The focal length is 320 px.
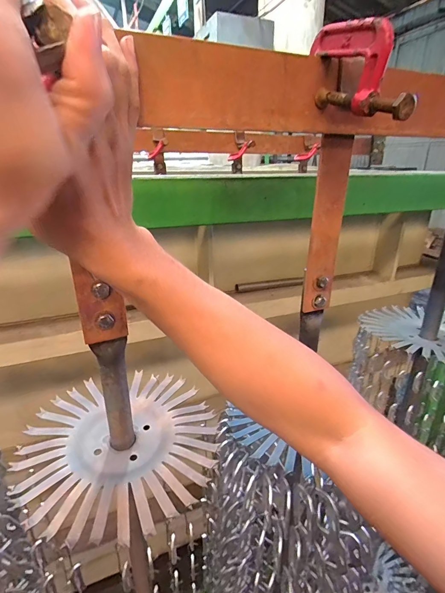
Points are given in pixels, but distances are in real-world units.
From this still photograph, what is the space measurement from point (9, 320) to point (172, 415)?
18.73 inches

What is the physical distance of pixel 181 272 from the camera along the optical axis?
23.9 cm

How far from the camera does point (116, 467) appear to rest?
0.326 m

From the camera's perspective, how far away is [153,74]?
0.237m

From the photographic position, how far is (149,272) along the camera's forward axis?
0.226m

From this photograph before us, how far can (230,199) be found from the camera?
1.875 ft

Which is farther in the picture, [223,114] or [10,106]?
[223,114]

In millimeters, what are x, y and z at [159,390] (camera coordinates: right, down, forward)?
(-82, 122, 417)

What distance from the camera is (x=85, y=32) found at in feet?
0.425

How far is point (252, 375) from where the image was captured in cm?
24.0

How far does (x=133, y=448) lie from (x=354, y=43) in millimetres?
424

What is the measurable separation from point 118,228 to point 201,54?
15.2 cm

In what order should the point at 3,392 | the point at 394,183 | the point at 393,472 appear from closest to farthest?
the point at 393,472 < the point at 3,392 < the point at 394,183

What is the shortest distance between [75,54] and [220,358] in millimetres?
189

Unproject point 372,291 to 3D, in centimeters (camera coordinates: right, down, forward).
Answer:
(43.4, -1.4, 93.7)

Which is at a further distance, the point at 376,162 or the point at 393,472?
the point at 376,162

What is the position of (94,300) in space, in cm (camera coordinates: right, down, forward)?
(-11.2, 0.3, 28.3)

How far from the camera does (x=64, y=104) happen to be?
0.134 meters

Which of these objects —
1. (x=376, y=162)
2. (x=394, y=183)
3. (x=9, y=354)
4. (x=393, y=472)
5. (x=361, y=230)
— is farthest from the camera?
(x=376, y=162)

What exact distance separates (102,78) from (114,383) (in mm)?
259

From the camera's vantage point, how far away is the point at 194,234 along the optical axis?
29.14 inches

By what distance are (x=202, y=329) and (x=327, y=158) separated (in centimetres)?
22.3

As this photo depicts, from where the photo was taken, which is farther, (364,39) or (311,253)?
(311,253)
